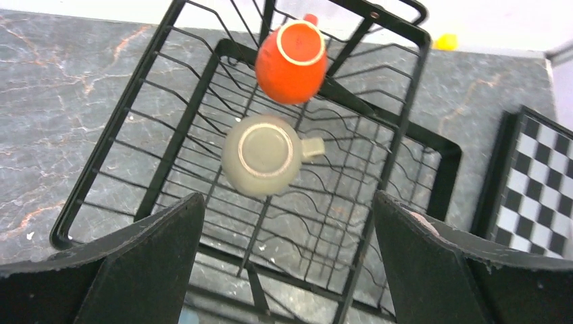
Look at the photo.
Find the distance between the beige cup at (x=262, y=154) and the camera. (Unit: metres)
0.215 m
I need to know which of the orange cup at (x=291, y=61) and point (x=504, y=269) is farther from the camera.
the orange cup at (x=291, y=61)
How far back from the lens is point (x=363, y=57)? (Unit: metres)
0.519 m
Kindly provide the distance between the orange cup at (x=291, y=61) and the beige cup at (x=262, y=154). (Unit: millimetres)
76 mm
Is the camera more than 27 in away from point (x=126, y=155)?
no
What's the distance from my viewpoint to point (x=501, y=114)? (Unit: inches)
22.0 in
